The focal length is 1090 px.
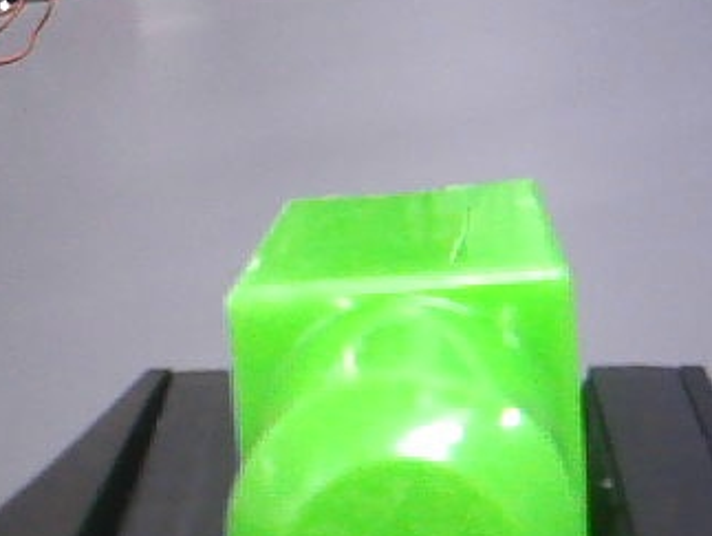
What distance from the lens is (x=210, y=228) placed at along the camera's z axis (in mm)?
1780

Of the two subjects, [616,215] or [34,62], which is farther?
[34,62]

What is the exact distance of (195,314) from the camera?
165.1 cm

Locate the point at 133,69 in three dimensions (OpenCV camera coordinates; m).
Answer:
(-0.433, -0.385, 2.122)

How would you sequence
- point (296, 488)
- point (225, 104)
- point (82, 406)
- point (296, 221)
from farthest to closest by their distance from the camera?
point (225, 104) > point (82, 406) > point (296, 221) > point (296, 488)

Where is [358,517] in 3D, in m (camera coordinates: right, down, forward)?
(0.000, 0.018, 0.084)

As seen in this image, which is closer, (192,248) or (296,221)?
(296,221)

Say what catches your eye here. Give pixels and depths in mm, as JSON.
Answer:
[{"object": "green block", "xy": [406, 336], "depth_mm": 93}]

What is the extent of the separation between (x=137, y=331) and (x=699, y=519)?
1.58m

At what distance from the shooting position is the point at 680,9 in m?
2.17

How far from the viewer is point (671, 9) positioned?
216.8cm

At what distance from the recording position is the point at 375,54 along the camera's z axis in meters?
2.11

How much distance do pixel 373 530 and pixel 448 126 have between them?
187.5cm

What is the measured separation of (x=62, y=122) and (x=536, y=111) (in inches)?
33.97

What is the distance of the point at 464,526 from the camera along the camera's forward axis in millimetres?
85

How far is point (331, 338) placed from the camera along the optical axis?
0.10 metres

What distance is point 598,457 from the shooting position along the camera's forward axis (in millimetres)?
99

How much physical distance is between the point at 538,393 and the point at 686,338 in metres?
1.54
